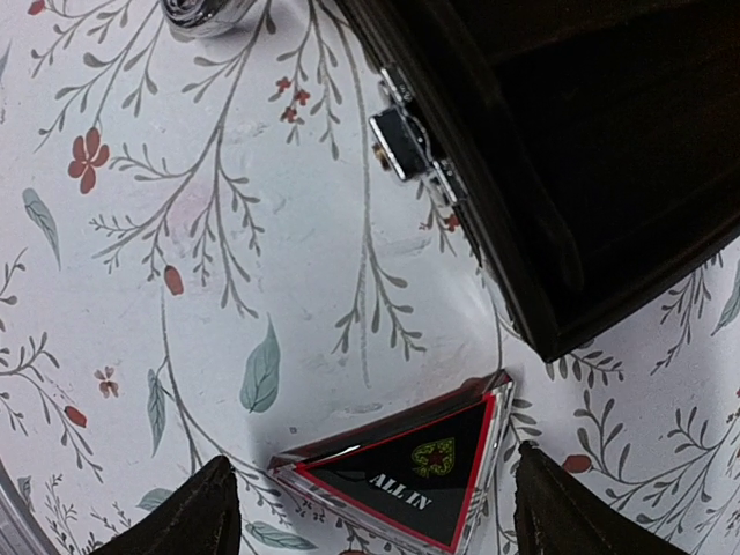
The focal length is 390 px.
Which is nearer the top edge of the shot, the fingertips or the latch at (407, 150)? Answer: The latch at (407, 150).
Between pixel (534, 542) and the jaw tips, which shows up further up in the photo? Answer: The jaw tips.
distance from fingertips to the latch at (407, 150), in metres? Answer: About 0.079 m.
